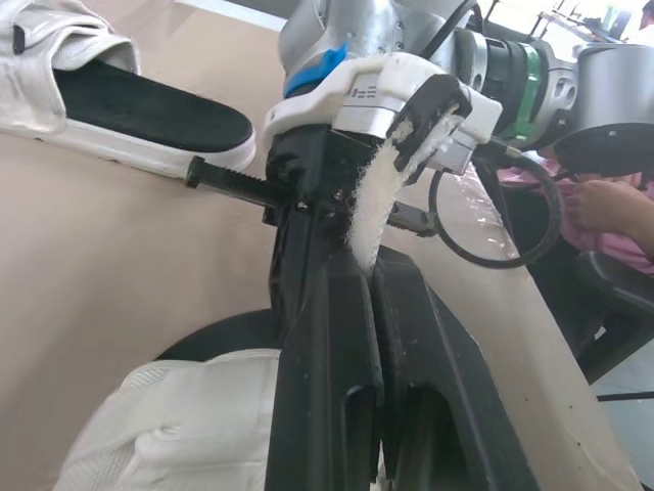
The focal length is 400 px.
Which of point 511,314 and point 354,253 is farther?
point 511,314

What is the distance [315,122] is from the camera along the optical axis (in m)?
0.166

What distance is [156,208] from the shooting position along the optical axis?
245 mm

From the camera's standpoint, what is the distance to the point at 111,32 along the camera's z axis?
28.8 centimetres

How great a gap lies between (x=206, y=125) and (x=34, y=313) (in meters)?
0.159

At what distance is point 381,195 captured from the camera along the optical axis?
76mm

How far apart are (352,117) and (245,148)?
16.7 centimetres

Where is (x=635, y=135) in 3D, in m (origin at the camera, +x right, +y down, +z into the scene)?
(0.190, -0.067, 0.247)

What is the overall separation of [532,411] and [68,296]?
236 millimetres

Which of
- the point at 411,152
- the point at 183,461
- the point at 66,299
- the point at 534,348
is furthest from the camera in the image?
the point at 534,348

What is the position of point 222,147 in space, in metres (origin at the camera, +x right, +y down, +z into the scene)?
(-0.070, -0.063, 0.262)

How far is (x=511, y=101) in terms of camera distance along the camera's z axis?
23.7cm

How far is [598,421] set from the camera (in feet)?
0.705

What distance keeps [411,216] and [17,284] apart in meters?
0.182

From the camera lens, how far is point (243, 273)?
22.3 centimetres

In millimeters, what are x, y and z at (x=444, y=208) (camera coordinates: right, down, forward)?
(99, -31, 348)

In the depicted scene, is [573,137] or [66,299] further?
[573,137]

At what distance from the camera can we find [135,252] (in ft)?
0.702

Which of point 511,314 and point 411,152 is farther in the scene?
point 511,314

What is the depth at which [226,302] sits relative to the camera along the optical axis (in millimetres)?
205

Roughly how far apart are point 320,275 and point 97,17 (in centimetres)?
30.0

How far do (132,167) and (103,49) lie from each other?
8.5 cm

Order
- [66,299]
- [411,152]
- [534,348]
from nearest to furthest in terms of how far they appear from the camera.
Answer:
1. [411,152]
2. [66,299]
3. [534,348]
